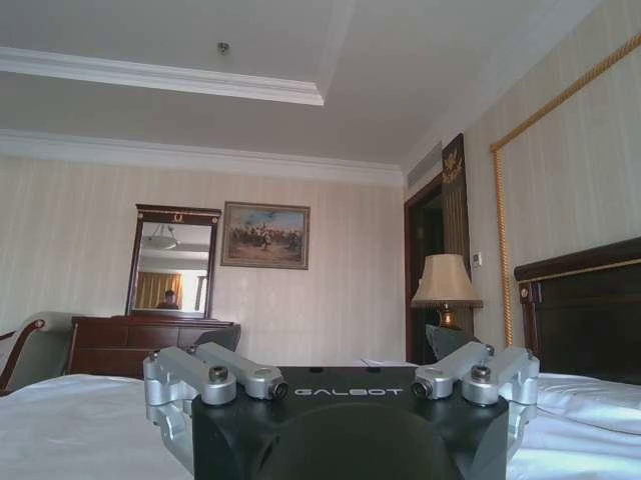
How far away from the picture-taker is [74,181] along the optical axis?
344.5 centimetres

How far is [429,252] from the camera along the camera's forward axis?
11.748ft

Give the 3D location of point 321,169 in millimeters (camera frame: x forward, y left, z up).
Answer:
(3822, -42, 715)

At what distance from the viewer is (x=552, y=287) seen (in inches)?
70.11

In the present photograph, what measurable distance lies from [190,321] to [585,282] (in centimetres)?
248.0

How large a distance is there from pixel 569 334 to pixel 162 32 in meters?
2.725

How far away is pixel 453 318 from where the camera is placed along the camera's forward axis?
2.383m

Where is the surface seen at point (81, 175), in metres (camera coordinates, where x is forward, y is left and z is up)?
(3.467, 2.087, 0.602)

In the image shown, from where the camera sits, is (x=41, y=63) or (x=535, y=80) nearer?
(x=535, y=80)

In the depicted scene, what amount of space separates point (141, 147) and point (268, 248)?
148.6cm

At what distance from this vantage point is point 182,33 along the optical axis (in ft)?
7.836

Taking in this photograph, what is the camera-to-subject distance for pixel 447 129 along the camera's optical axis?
2986 mm

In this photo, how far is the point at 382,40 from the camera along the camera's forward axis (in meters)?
2.269

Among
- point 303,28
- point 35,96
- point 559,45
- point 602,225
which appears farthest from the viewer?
point 35,96

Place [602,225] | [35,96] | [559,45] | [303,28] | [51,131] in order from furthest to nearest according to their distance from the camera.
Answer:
[51,131]
[35,96]
[303,28]
[559,45]
[602,225]

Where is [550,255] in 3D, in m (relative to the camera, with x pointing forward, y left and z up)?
(1.866, -1.114, -0.059)

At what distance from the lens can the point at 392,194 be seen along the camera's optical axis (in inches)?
152.80

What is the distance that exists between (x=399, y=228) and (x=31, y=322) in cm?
301.2

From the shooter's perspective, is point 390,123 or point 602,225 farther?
point 390,123

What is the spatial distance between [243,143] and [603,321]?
294.1cm

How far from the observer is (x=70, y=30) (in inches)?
94.23

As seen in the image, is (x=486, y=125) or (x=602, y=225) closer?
(x=602, y=225)

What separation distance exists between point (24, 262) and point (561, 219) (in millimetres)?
3850
